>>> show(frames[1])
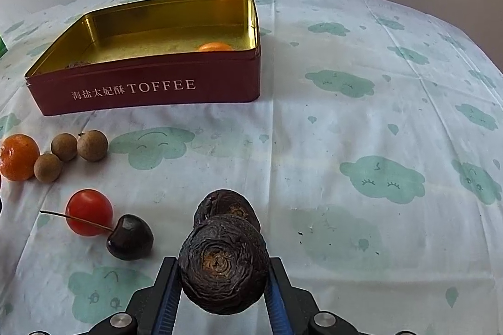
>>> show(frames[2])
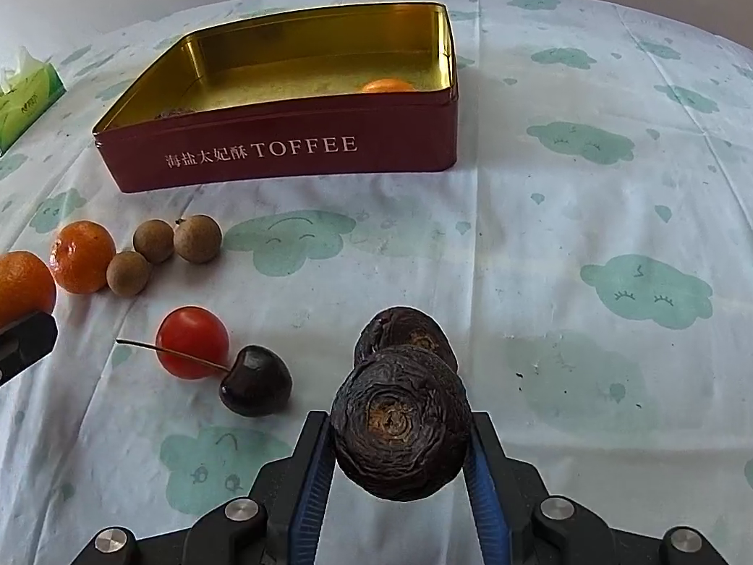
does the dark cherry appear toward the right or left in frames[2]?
left
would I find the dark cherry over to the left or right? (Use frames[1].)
left
